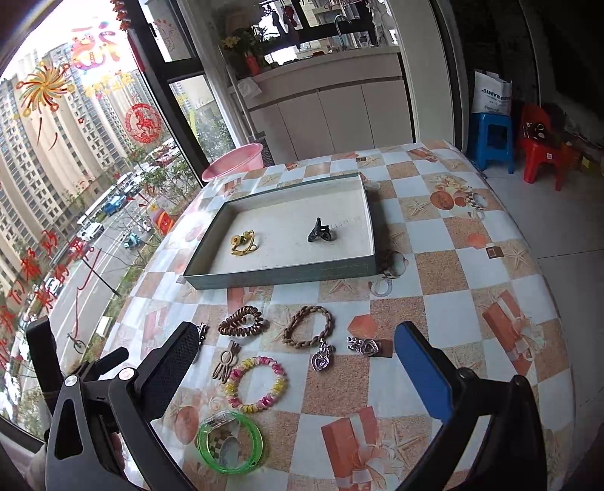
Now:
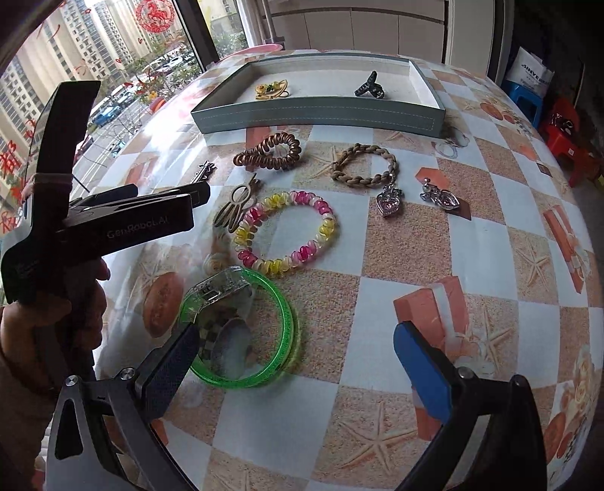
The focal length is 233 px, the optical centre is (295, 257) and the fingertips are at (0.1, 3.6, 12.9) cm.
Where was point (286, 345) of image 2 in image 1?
[257, 452]
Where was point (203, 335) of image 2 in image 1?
[213, 445]
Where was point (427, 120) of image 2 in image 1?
[361, 266]
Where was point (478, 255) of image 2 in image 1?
[394, 386]
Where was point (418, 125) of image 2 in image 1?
[355, 272]
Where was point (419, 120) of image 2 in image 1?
[354, 269]
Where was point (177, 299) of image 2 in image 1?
[196, 424]
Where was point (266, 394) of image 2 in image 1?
[249, 477]
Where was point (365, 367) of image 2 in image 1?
[304, 464]
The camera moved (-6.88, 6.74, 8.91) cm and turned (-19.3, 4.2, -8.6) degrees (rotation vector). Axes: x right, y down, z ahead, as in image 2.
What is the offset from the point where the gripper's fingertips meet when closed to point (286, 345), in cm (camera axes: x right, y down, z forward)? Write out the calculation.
Same point in image 1: (257, 452)
Lens distortion: too large to triangulate
Depth by eye ≈ 12.5 cm
Right of the camera ≈ -0.5 cm
Down from the camera ≈ 4.9 cm
Offset = (right, down, depth) - fingertips = (-0.5, 4.9, 12.5) - (0.1, 3.6, 12.9) = (-0.6, 1.3, -0.4) cm
Is that point where the fingertips would close? maybe
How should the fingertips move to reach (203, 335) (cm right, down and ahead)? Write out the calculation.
Same point in image 1: (213, 445)
Lens distortion: too large to triangulate
Depth by eye ≈ 13.9 cm
Right of the camera ≈ -6.1 cm
Down from the camera ≈ 5.1 cm
Offset = (right, down, depth) - fingertips = (-6.1, 5.1, 13.9) - (0.1, 3.6, 12.9) = (-6.2, 1.5, 1.0) cm
Is that point where the fingertips would close? no
